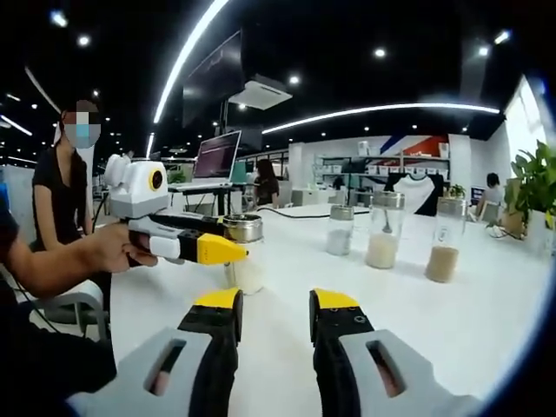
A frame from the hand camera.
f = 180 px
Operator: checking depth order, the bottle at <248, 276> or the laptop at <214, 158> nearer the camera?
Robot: It's the bottle.
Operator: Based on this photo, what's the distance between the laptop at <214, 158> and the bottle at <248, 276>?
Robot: Around 30 in.
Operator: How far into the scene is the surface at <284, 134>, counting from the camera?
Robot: Roughly 221 in.
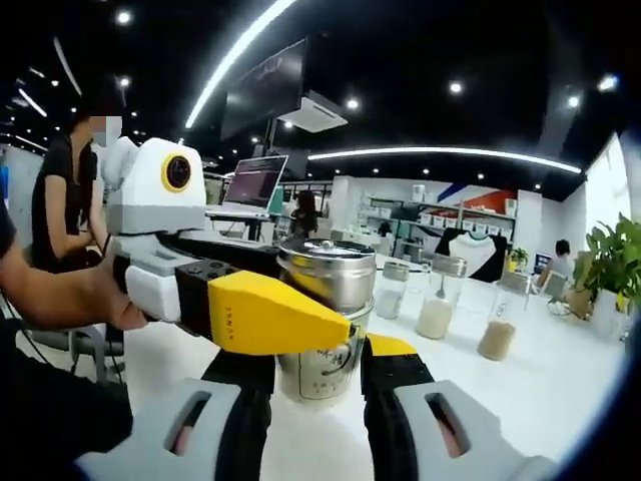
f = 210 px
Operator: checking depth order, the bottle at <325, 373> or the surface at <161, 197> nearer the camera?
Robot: It's the bottle at <325, 373>.
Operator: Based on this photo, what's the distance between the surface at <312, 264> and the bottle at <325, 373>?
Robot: Around 2 in.
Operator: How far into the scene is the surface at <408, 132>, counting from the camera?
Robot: Roughly 137 in.
